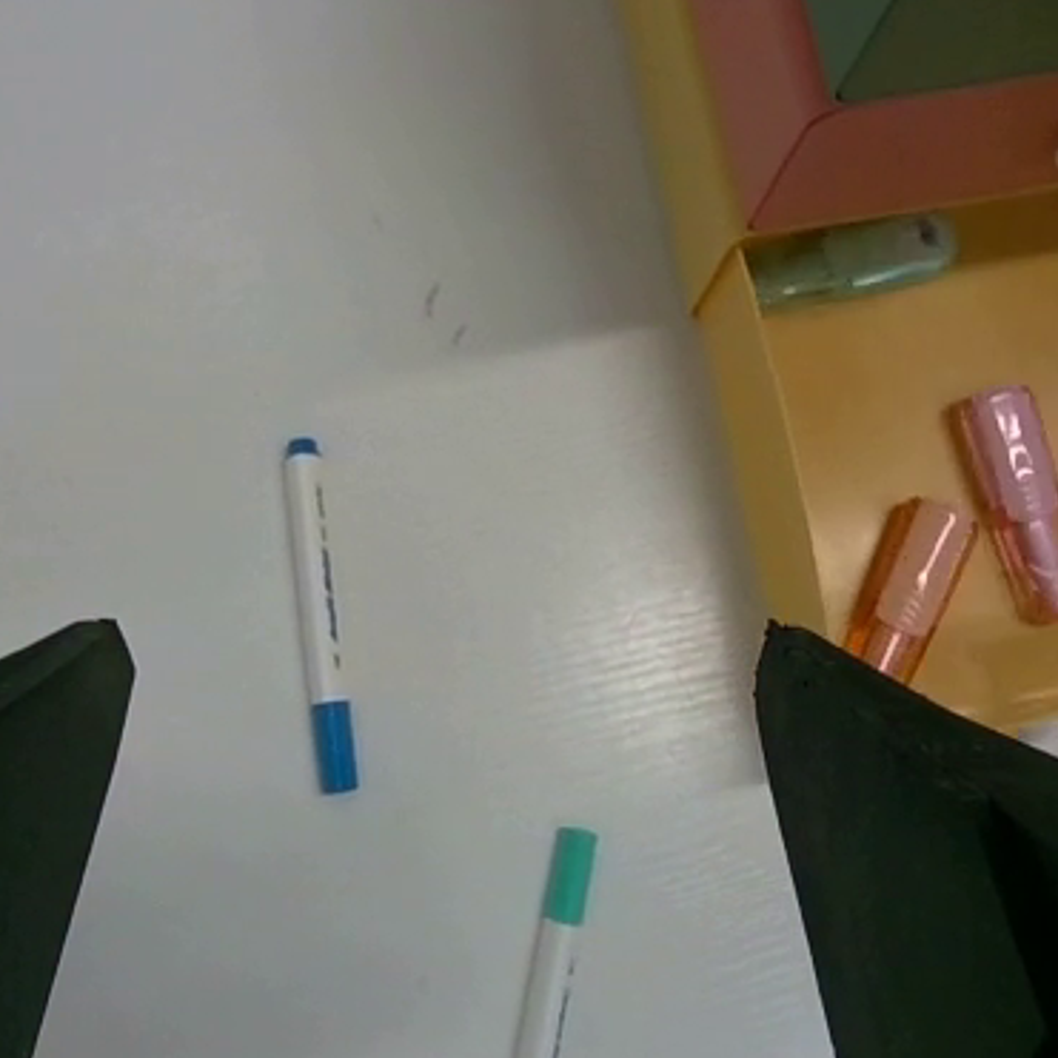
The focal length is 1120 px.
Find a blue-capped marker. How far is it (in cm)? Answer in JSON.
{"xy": [335, 737], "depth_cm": 37.3}
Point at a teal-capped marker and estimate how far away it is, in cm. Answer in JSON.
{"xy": [574, 845], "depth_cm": 37.1}
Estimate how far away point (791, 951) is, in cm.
37.1
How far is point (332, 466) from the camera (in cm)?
39.9
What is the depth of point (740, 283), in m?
0.36
